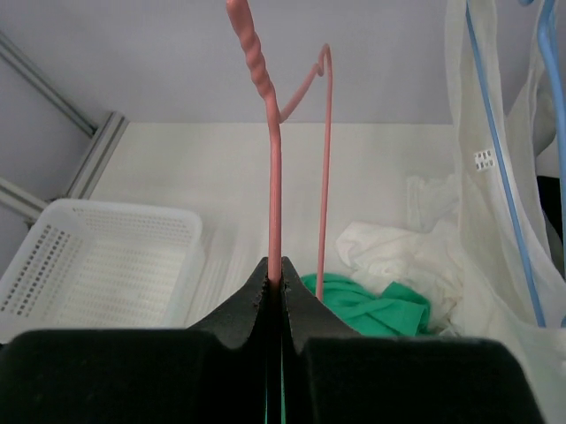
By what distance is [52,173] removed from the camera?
847mm

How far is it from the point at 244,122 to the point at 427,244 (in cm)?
46.7

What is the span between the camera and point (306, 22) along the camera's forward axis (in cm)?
51.7

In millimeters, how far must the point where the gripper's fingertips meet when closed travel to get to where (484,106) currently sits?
241

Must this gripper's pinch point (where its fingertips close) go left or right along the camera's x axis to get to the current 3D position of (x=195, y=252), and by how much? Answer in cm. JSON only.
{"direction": "left", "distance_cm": 12.7}

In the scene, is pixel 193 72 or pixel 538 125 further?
pixel 193 72

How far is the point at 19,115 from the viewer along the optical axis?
29.99 inches

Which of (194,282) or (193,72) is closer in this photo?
(194,282)

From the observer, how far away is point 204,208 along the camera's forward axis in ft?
2.245

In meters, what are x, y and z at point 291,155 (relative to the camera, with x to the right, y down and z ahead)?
(0.017, -0.119, 0.690)

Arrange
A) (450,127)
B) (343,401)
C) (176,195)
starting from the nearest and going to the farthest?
1. (343,401)
2. (450,127)
3. (176,195)

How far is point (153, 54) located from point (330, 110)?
349mm

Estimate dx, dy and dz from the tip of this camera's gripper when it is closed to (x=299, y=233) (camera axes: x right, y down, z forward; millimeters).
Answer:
(32, 12, 454)

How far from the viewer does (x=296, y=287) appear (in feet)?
0.351

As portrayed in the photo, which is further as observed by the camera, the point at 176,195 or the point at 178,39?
the point at 176,195

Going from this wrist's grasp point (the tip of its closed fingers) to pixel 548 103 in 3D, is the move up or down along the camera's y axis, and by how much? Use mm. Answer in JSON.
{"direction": "up", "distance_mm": 130}

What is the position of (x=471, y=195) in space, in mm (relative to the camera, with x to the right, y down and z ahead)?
(196, -20, 356)

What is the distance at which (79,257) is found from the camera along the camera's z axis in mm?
688

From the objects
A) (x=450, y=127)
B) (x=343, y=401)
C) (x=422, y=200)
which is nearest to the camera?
(x=343, y=401)

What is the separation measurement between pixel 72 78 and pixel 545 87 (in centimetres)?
86.4

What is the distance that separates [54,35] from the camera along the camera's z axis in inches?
26.08

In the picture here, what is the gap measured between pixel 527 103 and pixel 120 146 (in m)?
0.817

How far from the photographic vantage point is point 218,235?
25.44 inches

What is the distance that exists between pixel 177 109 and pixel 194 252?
406mm

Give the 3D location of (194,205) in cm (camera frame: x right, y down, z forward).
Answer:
(-17.8, -1.9, 69.5)

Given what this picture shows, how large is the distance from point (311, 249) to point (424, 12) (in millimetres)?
382

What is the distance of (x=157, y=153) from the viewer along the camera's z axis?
2.605 feet
